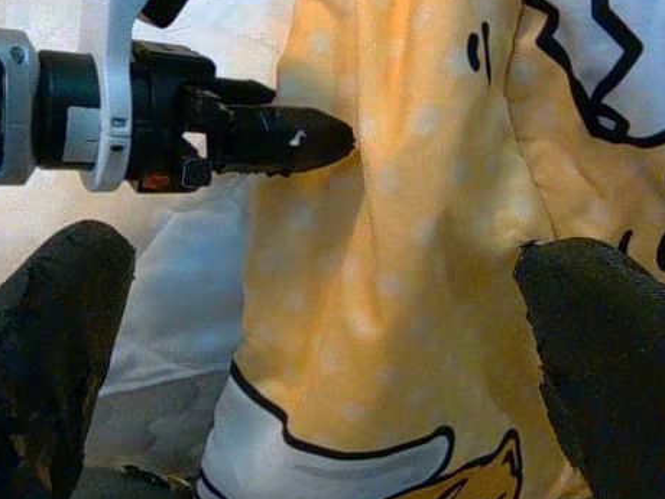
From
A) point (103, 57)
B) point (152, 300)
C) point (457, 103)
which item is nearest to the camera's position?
point (103, 57)

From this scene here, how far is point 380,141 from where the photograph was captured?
9.52 inches

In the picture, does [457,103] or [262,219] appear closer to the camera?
[457,103]

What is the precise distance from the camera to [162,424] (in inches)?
16.00

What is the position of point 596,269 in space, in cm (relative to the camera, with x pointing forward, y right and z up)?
(8.7, 3.7, -0.3)

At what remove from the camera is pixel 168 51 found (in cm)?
22.3

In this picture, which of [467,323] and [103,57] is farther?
[467,323]

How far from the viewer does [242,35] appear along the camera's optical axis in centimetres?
34.1

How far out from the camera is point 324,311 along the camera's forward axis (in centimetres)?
28.6

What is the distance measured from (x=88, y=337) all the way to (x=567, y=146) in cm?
24.3

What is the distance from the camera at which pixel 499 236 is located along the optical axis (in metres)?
0.265

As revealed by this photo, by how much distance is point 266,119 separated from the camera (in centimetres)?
23.6

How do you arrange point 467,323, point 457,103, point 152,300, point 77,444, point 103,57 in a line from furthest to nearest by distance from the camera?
point 152,300
point 467,323
point 457,103
point 103,57
point 77,444

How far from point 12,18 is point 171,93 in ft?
1.019

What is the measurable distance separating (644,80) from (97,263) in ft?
0.769

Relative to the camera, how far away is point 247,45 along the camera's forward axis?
1.093 ft

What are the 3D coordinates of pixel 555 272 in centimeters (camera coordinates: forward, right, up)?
(9.3, 3.4, -0.3)

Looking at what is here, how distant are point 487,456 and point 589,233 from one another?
13.4cm

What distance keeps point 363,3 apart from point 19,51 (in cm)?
14.8

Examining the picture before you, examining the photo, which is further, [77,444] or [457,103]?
[457,103]

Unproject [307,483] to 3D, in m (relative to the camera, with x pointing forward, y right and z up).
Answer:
(0.303, -0.014, -0.117)

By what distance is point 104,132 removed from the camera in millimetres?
205

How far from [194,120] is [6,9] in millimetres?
337
